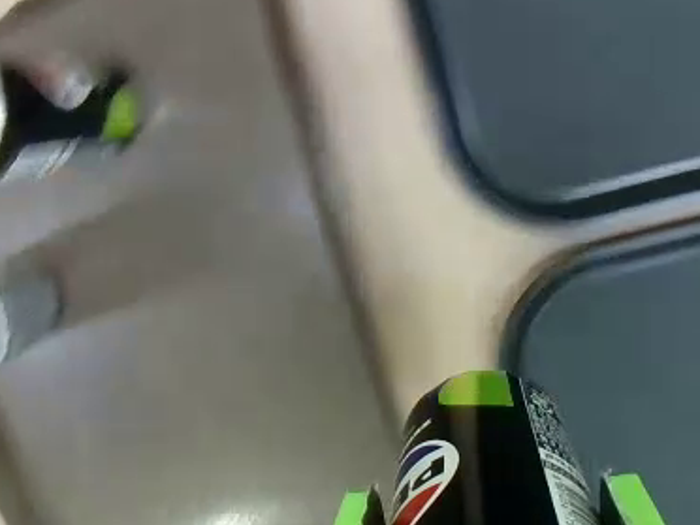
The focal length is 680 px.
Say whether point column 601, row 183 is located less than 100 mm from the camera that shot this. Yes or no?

No

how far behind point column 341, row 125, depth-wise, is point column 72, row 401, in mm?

About 63 mm

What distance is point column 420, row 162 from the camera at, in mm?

About 320 mm

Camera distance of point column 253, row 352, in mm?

About 356 mm

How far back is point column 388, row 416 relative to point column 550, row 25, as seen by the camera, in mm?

About 58 mm

